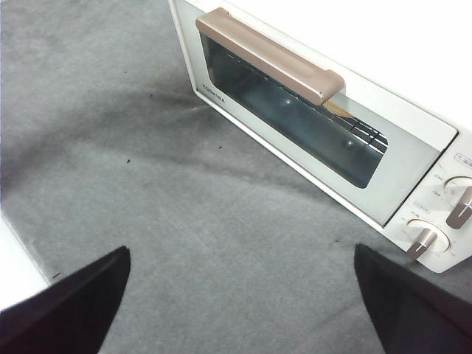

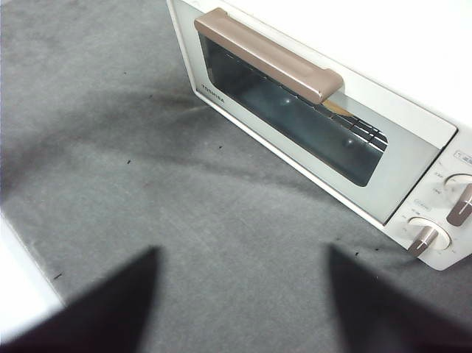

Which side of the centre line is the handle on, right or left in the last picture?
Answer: right
